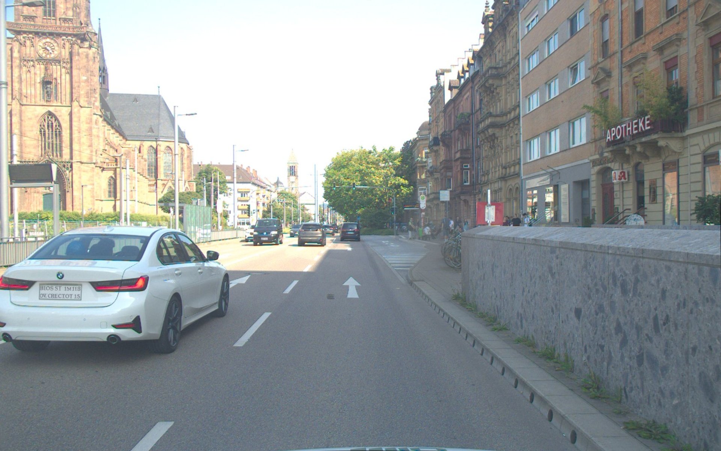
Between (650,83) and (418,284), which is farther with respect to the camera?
(650,83)

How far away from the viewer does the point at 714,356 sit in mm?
3739

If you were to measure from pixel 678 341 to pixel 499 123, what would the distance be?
48.8 m

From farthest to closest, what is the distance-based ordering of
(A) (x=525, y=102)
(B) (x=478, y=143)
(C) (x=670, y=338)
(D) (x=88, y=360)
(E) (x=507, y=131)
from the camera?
(B) (x=478, y=143)
(E) (x=507, y=131)
(A) (x=525, y=102)
(D) (x=88, y=360)
(C) (x=670, y=338)

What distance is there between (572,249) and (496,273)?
302 cm

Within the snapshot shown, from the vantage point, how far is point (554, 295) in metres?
6.59

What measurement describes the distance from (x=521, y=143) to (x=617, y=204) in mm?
17201

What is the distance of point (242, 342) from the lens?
26.0ft

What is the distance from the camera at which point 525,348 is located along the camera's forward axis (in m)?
7.07

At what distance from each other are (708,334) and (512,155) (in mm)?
47575

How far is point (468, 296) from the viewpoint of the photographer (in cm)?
1127

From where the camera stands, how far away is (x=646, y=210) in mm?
27084

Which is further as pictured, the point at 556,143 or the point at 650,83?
the point at 556,143

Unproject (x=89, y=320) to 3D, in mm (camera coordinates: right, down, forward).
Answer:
(-2580, 873, 5641)

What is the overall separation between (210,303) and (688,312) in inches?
265

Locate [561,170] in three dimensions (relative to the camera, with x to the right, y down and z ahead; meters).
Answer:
(12.21, -3.07, 37.97)

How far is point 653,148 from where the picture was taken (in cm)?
2573

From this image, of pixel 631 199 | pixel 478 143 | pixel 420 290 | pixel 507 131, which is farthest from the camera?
pixel 478 143

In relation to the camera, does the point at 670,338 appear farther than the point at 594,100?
No

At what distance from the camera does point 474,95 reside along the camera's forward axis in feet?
205

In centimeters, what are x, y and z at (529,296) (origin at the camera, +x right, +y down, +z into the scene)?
(201, 87, 746)

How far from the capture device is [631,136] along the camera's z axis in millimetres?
28160

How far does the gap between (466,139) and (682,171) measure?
4202cm
